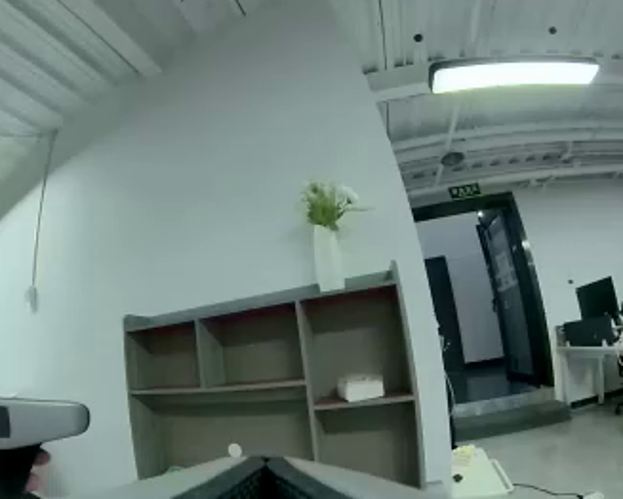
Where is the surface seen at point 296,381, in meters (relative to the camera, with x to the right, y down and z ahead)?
(-0.033, 0.320, 0.648)

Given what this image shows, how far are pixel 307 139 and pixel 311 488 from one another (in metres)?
1.063

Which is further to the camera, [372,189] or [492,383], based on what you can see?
[492,383]

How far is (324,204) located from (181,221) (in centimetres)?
58.2

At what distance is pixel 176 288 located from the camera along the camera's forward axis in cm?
95.9

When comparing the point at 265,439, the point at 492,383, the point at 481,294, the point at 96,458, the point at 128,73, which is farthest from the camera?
the point at 481,294

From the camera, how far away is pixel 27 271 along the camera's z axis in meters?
1.273

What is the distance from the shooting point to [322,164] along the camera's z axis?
0.980 meters

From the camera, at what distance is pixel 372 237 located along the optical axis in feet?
2.837

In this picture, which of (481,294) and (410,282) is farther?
(481,294)

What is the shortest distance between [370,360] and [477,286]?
3.448 meters

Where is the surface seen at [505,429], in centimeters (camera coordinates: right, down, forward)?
(216.5, 177.6, 242.6)

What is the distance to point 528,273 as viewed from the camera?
3.215m

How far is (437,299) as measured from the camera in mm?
3533

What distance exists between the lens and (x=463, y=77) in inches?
59.91

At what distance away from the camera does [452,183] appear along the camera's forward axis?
340.9cm

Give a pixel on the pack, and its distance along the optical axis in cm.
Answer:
[361,391], 62.3 cm

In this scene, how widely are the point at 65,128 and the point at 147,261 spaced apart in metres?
1.531
